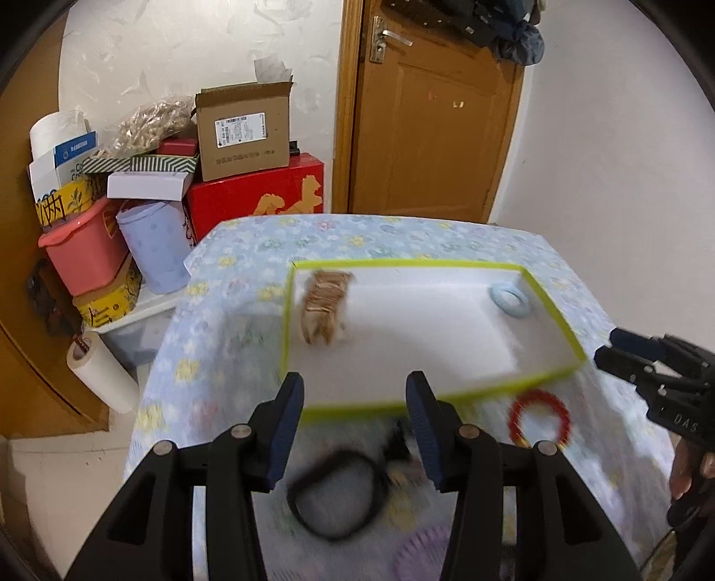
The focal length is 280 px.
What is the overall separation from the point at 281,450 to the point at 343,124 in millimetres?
947

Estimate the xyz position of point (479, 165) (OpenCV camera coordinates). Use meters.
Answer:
(0.595, -0.669, 1.073)

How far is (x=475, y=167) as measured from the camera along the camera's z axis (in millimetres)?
1074

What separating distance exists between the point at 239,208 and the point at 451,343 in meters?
0.67

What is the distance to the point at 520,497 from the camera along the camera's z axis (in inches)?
2.21

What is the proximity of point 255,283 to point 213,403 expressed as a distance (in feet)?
0.47

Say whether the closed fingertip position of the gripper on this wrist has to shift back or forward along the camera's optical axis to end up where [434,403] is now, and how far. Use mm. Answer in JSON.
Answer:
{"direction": "back", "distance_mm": 40}

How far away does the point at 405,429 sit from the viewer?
0.18 m

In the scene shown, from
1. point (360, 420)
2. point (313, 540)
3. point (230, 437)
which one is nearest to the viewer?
point (230, 437)

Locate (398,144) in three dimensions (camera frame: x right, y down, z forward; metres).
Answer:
(0.165, -0.594, 0.868)

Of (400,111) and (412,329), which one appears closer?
(412,329)

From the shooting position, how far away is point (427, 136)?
0.88 metres

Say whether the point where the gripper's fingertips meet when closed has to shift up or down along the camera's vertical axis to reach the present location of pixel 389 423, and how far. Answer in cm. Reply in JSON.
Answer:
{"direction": "down", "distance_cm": 5.0}

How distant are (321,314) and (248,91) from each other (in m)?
0.63

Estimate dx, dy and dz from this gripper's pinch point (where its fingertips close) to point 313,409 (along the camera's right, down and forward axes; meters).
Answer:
(-0.025, 0.028, 0.030)

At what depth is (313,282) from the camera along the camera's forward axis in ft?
0.72

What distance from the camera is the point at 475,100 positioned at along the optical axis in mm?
818

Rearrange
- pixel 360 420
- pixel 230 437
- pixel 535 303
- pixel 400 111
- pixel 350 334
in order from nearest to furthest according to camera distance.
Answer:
pixel 230 437 < pixel 360 420 < pixel 350 334 < pixel 535 303 < pixel 400 111

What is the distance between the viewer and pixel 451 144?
94.0 cm

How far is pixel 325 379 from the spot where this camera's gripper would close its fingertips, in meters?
0.08

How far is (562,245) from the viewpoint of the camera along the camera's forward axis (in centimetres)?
101.5

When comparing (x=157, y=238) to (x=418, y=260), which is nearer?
(x=418, y=260)

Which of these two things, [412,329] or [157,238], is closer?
[412,329]

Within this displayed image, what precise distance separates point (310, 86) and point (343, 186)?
1.282 feet

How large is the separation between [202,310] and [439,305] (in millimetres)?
245

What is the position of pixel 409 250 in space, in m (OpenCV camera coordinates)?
(0.074, -0.074, 0.351)

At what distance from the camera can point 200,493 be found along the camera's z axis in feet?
0.43
